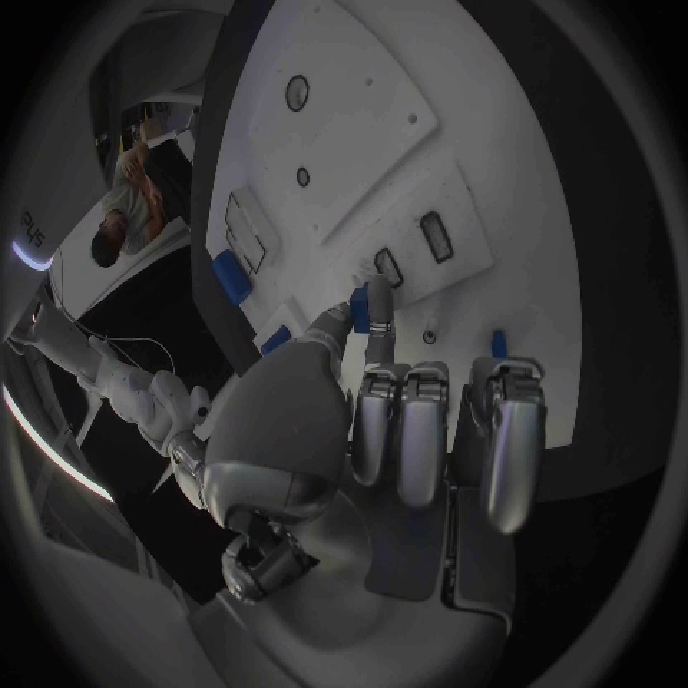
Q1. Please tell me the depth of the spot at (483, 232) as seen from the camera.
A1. 8.5 cm.

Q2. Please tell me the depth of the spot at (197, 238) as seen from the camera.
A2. 32.5 cm.

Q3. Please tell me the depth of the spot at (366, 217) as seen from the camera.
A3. 12.8 cm.

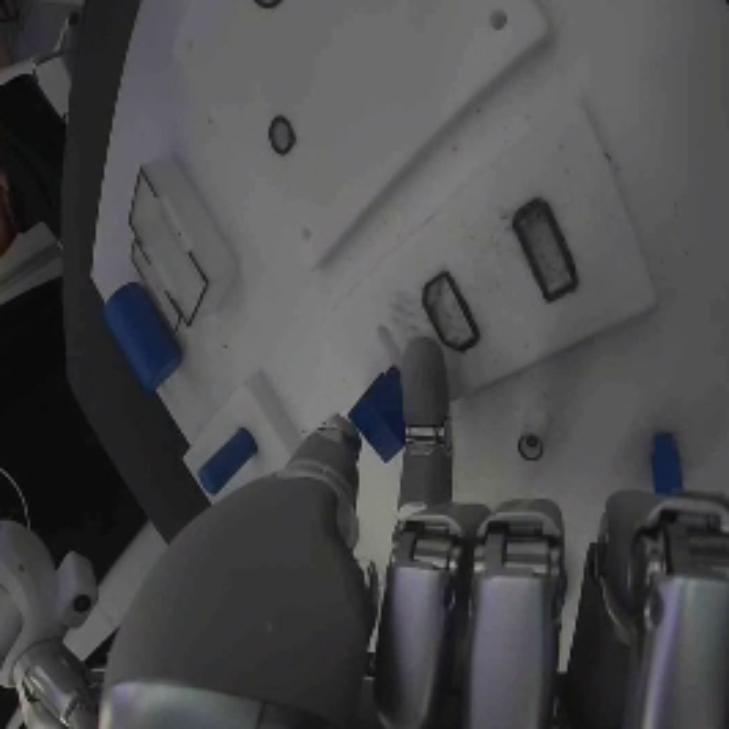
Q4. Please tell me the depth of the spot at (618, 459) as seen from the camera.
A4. 11.9 cm.

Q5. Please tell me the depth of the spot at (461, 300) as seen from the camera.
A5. 12.9 cm.

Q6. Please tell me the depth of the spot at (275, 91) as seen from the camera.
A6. 13.8 cm.

